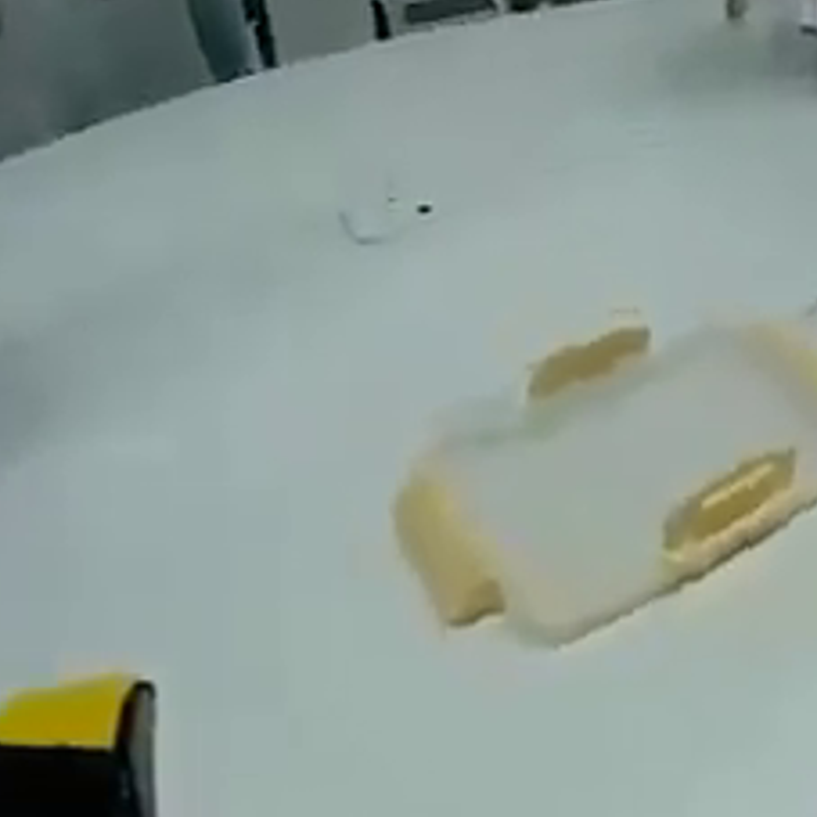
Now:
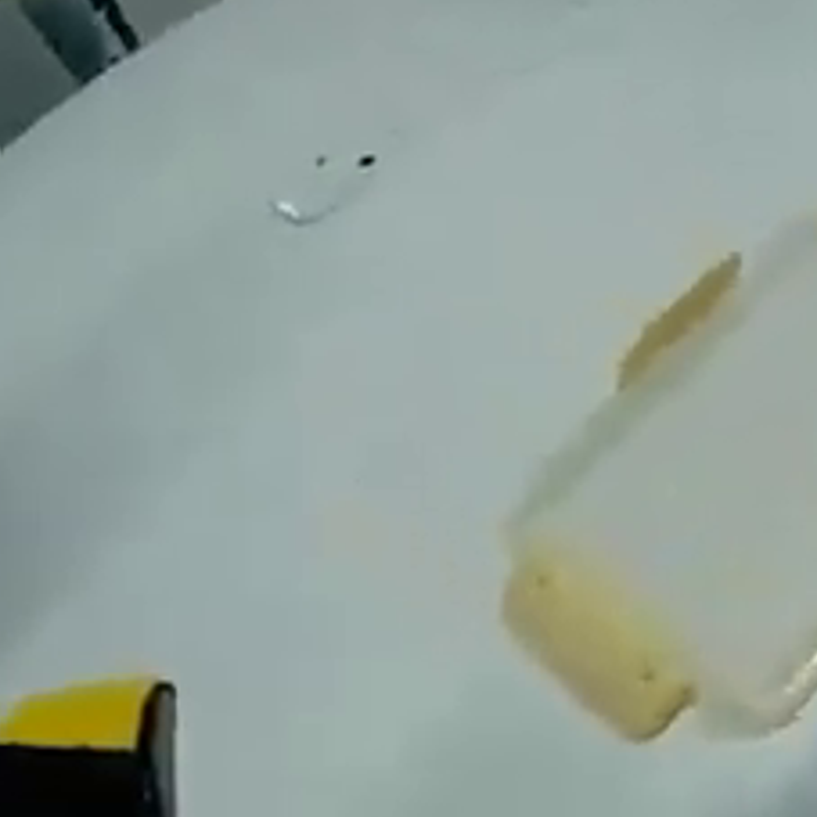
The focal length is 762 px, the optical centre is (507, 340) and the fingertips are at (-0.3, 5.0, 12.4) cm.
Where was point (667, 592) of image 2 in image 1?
[512, 536]
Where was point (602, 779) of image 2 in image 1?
[418, 643]
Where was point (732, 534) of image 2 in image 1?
[574, 512]
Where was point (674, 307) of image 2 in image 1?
[583, 348]
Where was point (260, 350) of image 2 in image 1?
[294, 316]
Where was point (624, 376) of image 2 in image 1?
[534, 387]
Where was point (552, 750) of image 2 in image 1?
[390, 615]
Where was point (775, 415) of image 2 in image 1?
[638, 446]
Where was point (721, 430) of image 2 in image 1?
[595, 445]
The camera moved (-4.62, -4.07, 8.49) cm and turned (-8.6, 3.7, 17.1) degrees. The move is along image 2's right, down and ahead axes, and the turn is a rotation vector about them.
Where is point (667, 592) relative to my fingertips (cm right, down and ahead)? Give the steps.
Match in image 1: (512, 536)
Lens distortion: small
Without the rotation = (512, 536) rotated by (8.6, -3.7, -17.1) degrees = (503, 417)
Disparity in y = 417 − 592 = -175 px
Pixels from centre = 417 − 340 = 77 px
Depth = (focal length × move down − pixels from centre × move ahead) / disparity = (762 × (-4.07) − 77 × 8.49) / (-175) = (-3101.34 − 653.73) / (-175) = -3755.07 / (-175) = 21.5 cm
Right of the camera ≈ 4.7 cm
Down from the camera ≈ 7.5 cm
Offset = (right, down, depth) − fingertips = (4.7, 7.5, 21.5) − (-0.3, 5.0, 12.4) = (5.0, 2.5, 9.1) cm
If I closed now, would that point be between the fingertips? no
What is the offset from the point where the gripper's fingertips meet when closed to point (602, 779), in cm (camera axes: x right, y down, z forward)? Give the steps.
Match in image 1: (418, 643)
Lens distortion: too large to triangulate
Estimated depth ≈ 17.4 cm
Right of the camera ≈ 2.5 cm
Down from the camera ≈ 11.4 cm
Offset = (right, down, depth) − fingertips = (2.5, 11.4, 17.4) − (-0.3, 5.0, 12.4) = (2.8, 6.4, 5.0) cm
If I closed now, would that point be between the fingertips? no
